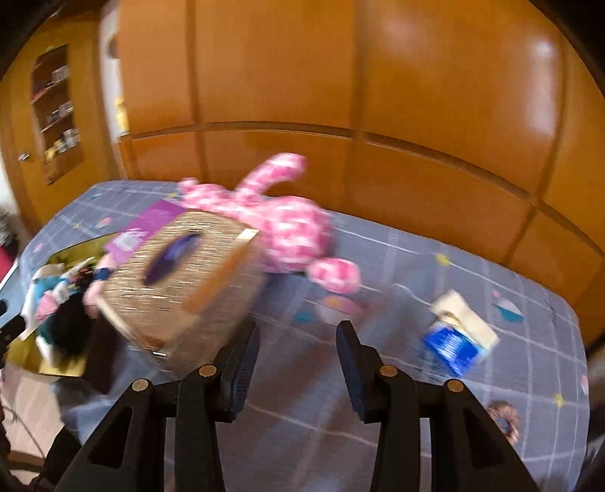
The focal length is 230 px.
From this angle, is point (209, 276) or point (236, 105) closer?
point (209, 276)

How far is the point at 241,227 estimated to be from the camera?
0.793 feet

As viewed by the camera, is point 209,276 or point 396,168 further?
point 396,168

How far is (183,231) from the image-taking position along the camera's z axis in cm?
22.8

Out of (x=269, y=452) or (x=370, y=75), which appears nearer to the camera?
(x=269, y=452)

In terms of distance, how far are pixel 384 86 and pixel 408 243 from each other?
0.282 m

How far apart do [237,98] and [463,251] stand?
55.5cm

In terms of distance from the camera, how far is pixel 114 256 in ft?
0.718

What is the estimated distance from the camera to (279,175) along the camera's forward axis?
0.290 m

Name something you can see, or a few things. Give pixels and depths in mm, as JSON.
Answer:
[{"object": "blue-and-white packet", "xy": [458, 337], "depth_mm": 220}, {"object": "pink spotted plush rabbit", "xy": [287, 227], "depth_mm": 250}, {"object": "gold tissue box", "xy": [178, 280], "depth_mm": 182}]

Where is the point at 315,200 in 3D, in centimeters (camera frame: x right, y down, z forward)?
(3.9, -13.6, 48.8)

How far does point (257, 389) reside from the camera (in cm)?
21.3

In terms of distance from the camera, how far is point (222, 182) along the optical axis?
0.551 m

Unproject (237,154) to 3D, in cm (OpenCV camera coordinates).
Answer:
(-13.8, -25.0, 48.1)

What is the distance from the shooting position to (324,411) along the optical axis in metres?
0.199

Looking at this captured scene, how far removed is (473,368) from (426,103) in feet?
1.313

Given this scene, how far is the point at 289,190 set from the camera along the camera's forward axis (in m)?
0.496

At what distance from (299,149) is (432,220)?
0.299 meters
